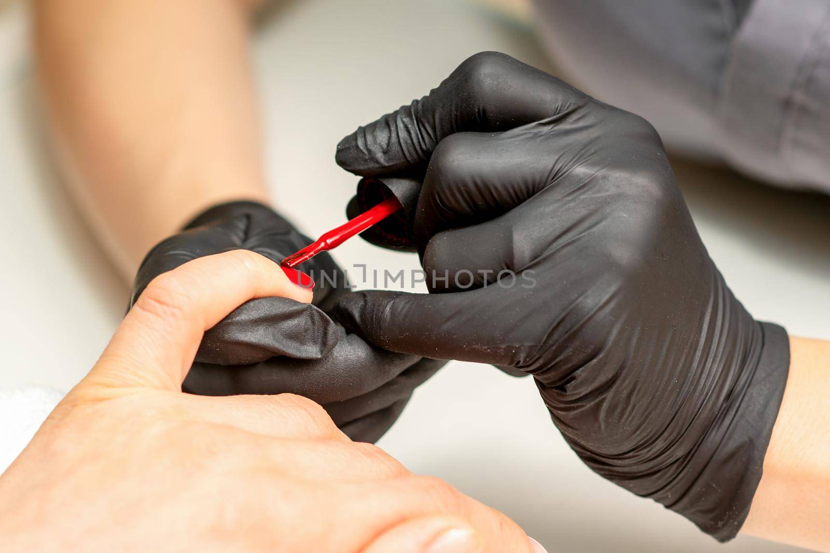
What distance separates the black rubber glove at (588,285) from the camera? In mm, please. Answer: 264 millimetres
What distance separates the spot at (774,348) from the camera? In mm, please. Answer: 305 millimetres
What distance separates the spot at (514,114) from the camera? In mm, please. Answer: 286 millimetres
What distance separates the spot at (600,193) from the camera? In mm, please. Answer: 273 millimetres
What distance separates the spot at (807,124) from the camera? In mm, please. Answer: 367 millimetres
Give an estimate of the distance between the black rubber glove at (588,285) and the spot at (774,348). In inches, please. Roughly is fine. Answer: 3 inches
